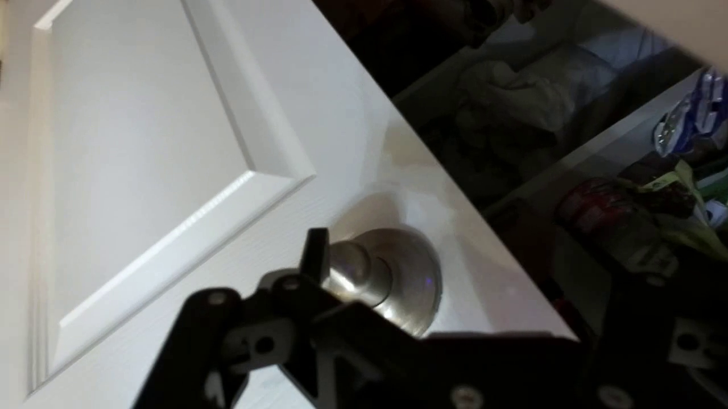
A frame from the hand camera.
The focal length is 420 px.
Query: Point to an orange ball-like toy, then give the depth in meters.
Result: no orange ball-like toy in view
